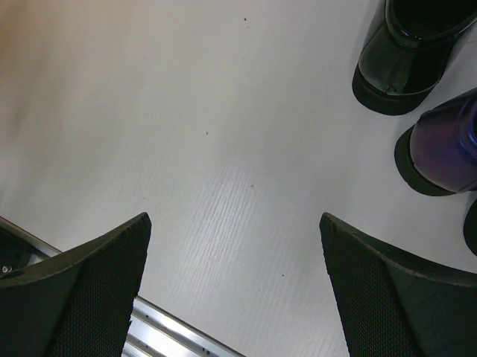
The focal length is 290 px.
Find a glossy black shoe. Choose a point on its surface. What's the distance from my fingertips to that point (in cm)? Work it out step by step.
Where the fingertips would meet: at (233, 219), depth: about 14.9 cm
Glossy black shoe: at (414, 37), depth: about 20.1 cm
Ahead = object depth - fingertip depth = 20.1 - 14.9 = 5.2 cm
Right of the fingertips: about 12.6 cm
Down from the fingertips: about -12.0 cm
Distance = sqrt(ahead^2 + right^2 + down^2) = sqrt(5.2^2 + 12.6^2 + (-12.0)^2) = 18.2 cm
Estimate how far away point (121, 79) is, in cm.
38.7
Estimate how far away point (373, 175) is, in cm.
28.9
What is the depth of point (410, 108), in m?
0.279
